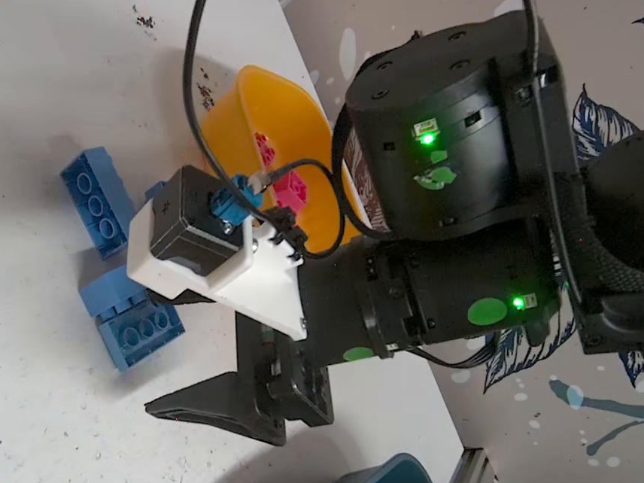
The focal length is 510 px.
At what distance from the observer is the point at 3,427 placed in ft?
0.74

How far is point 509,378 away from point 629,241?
0.60 m

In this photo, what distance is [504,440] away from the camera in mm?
802

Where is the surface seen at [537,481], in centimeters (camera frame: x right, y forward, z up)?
(28.7, 79.0, -31.9)

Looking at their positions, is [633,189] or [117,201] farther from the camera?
[117,201]

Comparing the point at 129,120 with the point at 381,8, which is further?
the point at 381,8

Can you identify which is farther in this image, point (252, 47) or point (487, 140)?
point (252, 47)

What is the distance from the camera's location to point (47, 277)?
0.28 meters

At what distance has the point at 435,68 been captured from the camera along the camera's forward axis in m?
0.21

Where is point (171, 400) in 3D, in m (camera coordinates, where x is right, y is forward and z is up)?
(-0.083, 0.264, -0.082)

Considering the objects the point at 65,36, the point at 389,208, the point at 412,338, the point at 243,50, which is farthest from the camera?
the point at 243,50

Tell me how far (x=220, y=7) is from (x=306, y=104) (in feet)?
0.57

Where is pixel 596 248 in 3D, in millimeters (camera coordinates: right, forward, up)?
(96, 224, -5)

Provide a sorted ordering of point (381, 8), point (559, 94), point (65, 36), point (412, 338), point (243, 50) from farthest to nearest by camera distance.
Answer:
point (381, 8) > point (243, 50) > point (65, 36) > point (412, 338) > point (559, 94)

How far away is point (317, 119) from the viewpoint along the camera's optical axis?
576 mm

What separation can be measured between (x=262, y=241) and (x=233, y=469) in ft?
0.70

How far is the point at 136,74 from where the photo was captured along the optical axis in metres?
0.44

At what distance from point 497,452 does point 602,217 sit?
0.65m

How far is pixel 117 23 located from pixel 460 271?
363 mm

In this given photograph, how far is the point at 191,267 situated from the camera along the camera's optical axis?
0.21m

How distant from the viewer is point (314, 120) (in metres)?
0.58

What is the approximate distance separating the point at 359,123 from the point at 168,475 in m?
0.23

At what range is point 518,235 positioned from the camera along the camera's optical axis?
245 millimetres
